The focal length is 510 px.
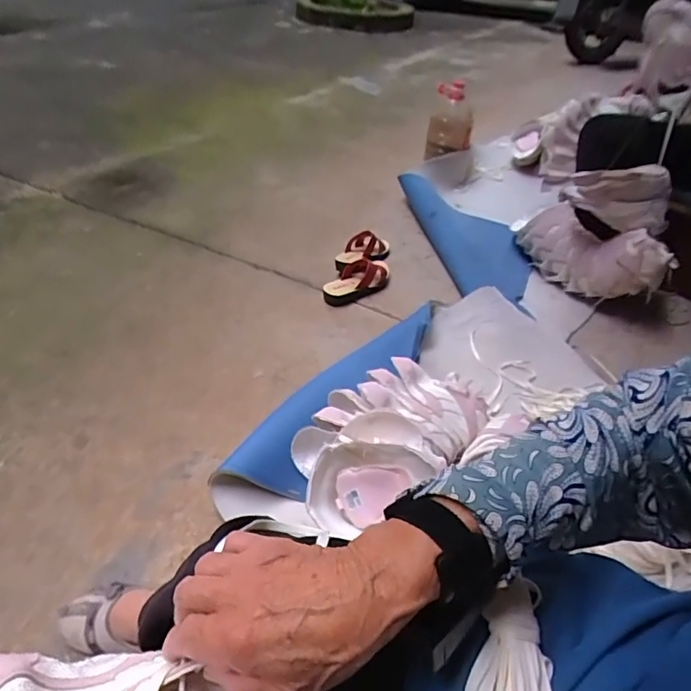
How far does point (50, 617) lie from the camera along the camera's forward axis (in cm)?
71.8

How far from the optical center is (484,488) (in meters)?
0.30

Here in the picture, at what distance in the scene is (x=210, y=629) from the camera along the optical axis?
270 mm

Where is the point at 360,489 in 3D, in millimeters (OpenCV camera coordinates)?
(21, 208, 735)

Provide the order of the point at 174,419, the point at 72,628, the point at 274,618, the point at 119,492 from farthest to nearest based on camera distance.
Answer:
the point at 174,419 > the point at 119,492 > the point at 72,628 > the point at 274,618

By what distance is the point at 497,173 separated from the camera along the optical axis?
7.062ft

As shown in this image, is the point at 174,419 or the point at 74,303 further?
the point at 74,303

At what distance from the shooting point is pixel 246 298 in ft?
4.49

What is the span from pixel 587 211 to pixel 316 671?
1.36m

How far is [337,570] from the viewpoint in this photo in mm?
280

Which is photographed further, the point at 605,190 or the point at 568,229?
the point at 568,229

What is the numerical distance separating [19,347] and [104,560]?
1.964 feet

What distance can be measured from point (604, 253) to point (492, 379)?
0.49 m

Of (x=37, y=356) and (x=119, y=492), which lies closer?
(x=119, y=492)

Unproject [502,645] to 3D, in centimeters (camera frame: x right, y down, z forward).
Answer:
(10.1, 19.2, 32.7)

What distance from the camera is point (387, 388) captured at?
872 millimetres

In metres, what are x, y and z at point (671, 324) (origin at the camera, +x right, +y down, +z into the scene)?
(0.886, -0.058, 1.386)

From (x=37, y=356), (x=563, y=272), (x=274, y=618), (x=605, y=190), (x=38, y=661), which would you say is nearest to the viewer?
(x=274, y=618)

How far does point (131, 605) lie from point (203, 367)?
54.7 centimetres

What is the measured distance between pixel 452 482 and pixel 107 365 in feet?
3.29

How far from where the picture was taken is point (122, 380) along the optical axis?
107.2 centimetres

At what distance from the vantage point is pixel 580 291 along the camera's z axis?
4.704 ft

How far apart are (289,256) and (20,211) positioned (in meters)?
0.97
